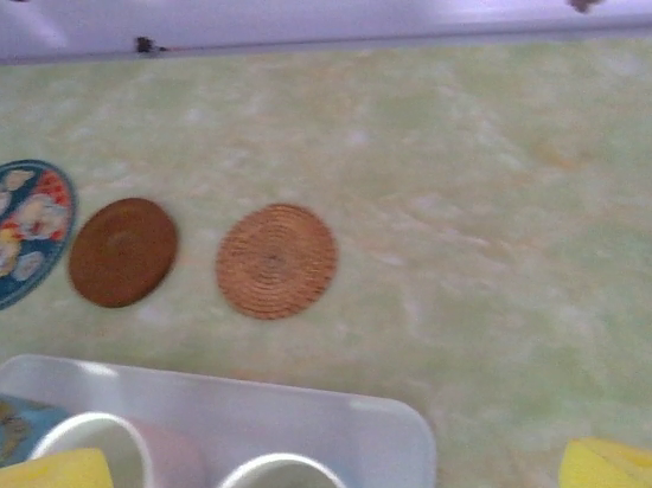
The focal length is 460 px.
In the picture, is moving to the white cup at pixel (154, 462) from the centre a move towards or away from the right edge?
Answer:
away from
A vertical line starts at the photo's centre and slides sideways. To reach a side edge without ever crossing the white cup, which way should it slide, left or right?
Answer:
right
